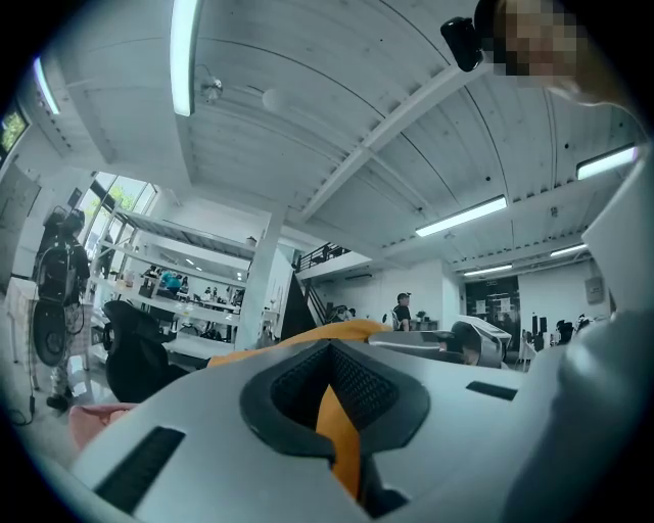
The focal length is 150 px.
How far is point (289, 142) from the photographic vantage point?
56.09 inches

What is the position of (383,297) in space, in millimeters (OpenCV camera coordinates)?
(1695, 1065, 4434)

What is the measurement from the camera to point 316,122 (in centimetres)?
119.1

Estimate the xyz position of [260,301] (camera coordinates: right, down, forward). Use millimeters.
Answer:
(-942, 550, 2017)

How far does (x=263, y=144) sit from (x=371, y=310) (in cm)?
478.2

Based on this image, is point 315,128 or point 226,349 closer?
point 315,128

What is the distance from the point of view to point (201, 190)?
186.6cm

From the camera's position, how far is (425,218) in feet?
7.494

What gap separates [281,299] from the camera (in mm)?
4298

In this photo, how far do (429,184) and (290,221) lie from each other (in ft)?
7.163

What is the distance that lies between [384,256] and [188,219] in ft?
22.244

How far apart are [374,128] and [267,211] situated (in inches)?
75.51

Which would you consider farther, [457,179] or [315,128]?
[457,179]

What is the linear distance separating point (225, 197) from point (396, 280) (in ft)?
14.791

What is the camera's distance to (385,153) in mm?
1398

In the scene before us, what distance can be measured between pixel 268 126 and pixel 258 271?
180.9 cm

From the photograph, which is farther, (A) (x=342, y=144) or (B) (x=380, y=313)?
(B) (x=380, y=313)

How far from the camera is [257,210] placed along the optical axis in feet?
7.677

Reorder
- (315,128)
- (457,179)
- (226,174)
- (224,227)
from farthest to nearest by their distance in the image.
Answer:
1. (224,227)
2. (226,174)
3. (457,179)
4. (315,128)

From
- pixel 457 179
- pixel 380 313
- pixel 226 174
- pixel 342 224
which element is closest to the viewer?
pixel 457 179

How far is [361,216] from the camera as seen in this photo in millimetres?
2573

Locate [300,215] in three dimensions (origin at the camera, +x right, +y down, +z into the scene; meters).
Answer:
(-0.471, -0.846, 2.641)

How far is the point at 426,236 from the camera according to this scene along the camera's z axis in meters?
2.695
